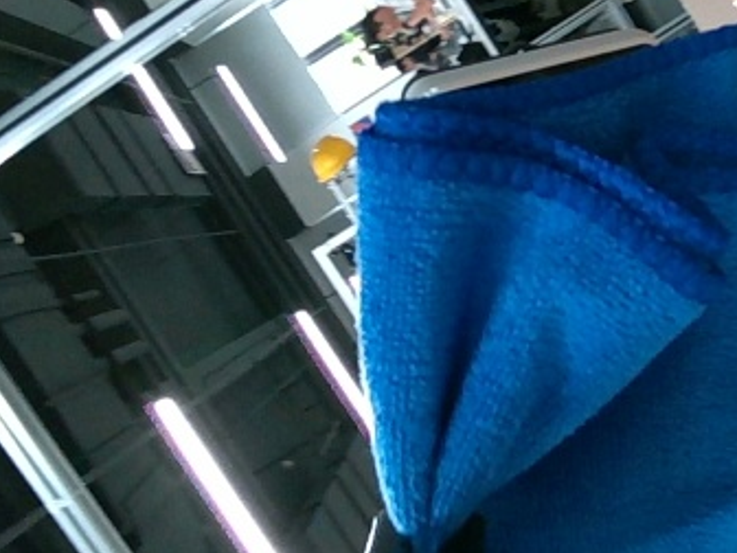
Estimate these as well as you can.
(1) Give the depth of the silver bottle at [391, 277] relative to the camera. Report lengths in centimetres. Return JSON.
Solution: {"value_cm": null}
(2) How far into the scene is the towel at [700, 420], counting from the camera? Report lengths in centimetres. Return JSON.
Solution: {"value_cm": 15.9}
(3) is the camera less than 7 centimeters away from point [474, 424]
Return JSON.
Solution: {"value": false}
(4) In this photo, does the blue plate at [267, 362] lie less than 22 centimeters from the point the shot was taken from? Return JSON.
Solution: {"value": null}
